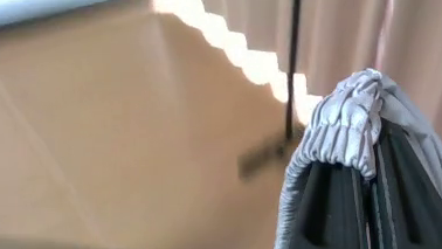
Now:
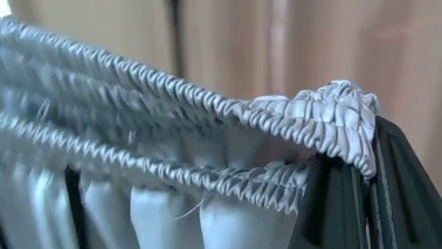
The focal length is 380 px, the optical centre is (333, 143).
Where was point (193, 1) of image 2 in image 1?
out of view
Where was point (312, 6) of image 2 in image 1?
out of view
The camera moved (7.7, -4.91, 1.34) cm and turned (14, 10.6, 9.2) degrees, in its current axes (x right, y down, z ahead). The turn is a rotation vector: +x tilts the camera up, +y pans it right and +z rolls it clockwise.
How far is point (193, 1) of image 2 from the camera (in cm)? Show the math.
Same point in image 1: out of view, so can't triangulate
Depth: about 86.8 cm
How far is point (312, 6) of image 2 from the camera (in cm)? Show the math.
Same point in image 1: out of view, so can't triangulate
Depth: about 74.0 cm
